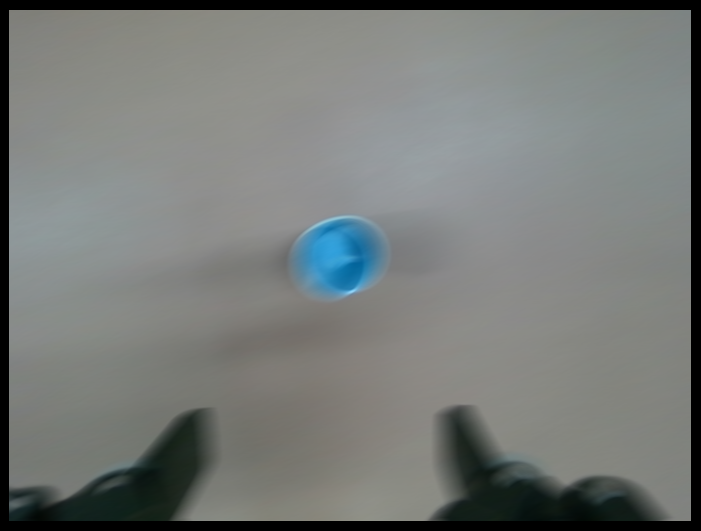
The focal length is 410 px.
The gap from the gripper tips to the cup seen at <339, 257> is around 36 cm.
